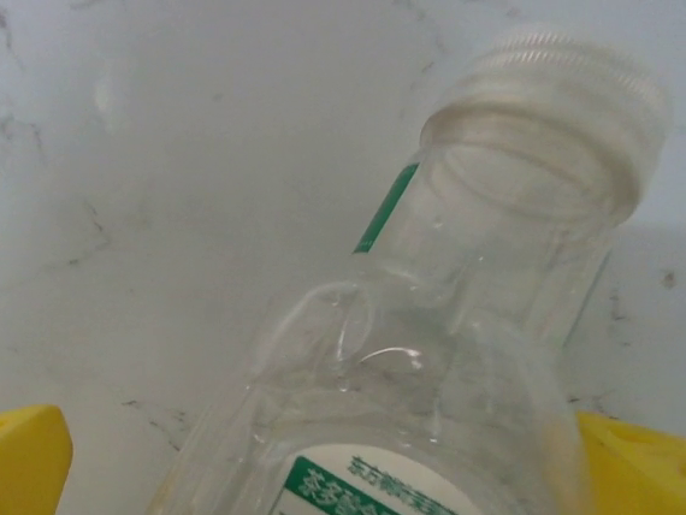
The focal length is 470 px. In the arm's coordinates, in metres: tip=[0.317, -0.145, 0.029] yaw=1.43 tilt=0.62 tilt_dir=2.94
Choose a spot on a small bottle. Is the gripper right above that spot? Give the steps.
Small bottle: pixel (417, 367)
Where the gripper would land: (304, 433)
Error right in the picture ≈ 0.024 m
Error up in the picture ≈ 0.014 m
Picture right, in the arm's axes = (cos(yaw), sin(yaw)) = (cos(1.43), sin(1.43)) = (0.140, 0.990)
Picture up, in the arm's axes = (-sin(yaw), cos(yaw)) = (-0.990, 0.140)
Move = error right * picture right + error up * picture up = 0.024 * (0.140, 0.990) + 0.014 * (-0.990, 0.140) = (-0.011, 0.026) m
Goal = tip + move = (0.317, -0.145) + (-0.011, 0.026) = (0.306, -0.119) m
Length of the move = sqrt((-0.011)^2 + 0.026^2) = 0.028 m
Lined up (within 0.02 m)? 0.028 >= 0.02, so no
